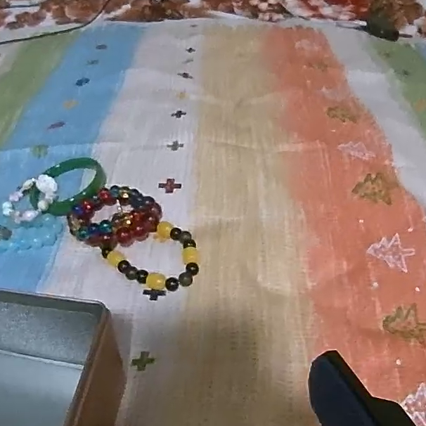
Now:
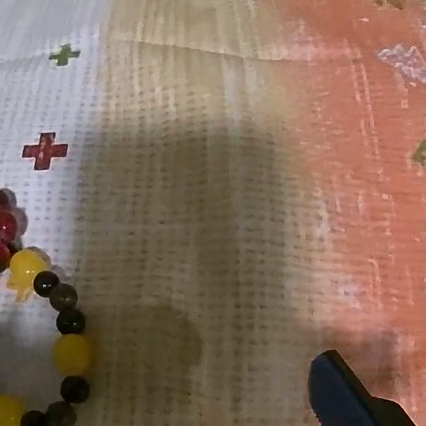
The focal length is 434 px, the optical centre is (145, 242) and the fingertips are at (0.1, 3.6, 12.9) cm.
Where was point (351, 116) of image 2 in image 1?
[319, 173]
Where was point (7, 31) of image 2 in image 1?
[138, 131]
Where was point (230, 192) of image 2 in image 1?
[258, 204]
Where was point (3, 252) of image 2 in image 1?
[155, 219]
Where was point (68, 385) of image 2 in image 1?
[189, 266]
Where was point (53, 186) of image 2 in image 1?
[175, 200]
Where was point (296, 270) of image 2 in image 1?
[289, 233]
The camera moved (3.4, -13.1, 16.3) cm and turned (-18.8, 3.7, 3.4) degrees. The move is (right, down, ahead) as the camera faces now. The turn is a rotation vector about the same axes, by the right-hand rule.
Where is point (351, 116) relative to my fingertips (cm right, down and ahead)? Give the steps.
Match in image 1: (319, 173)
Lens distortion: significant, but it mostly cancels in the depth
Corrected for the turn = (319, 173) rotated by (18.8, -3.7, -3.4) degrees = (296, 6)
Shift in y = 6 - 116 = -110 px
Pixels from centre = 6 - 242 = -236 px
Depth = (focal length * move down - pixels from centre * move ahead) / shift = (434 * (-13.1) - (-236) * 16.3) / (-110) = (-5685.4 - (-3846.8)) / (-110) = -1838.6 / (-110) = 16.7 cm
Right of the camera: about 9.0 cm
Down from the camera: about -5.5 cm
From the fingertips = (right, down, depth) - fingertips = (9.0, -5.5, 16.7) - (0.1, 3.6, 12.9) = (8.9, -9.1, 3.8) cm
Between the fingers? no
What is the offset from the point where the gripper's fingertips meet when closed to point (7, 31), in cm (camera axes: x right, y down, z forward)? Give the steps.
Match in image 1: (138, 131)
Lens distortion: too large to triangulate
Depth by eye: about 22.0 cm
Right of the camera: about -8.0 cm
Down from the camera: about -12.2 cm
From the fingertips = (right, down, depth) - fingertips = (-8.0, -12.2, 22.0) - (0.1, 3.6, 12.9) = (-8.1, -15.8, 9.1) cm
Between the fingers? no
